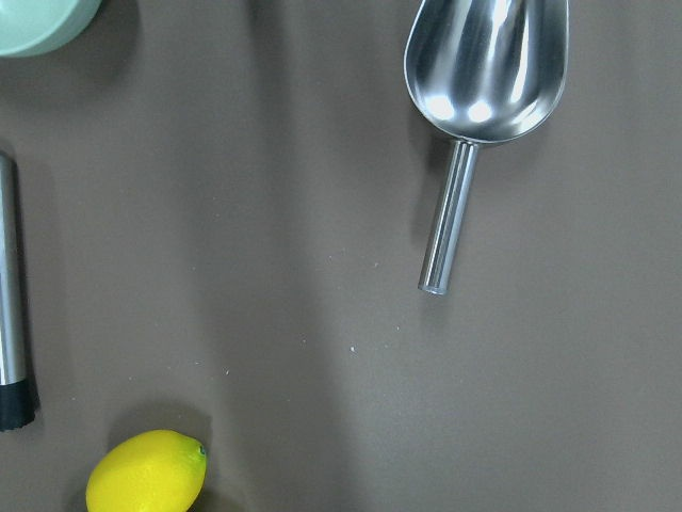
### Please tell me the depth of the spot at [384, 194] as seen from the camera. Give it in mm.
About 358 millimeters

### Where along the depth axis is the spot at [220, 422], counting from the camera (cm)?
About 38.6 centimeters

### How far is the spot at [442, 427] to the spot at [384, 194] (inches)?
About 7.1 inches

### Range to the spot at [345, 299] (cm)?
About 36.8 centimeters

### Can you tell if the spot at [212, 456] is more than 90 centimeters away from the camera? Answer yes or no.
No

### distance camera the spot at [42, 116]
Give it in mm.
About 368 millimeters

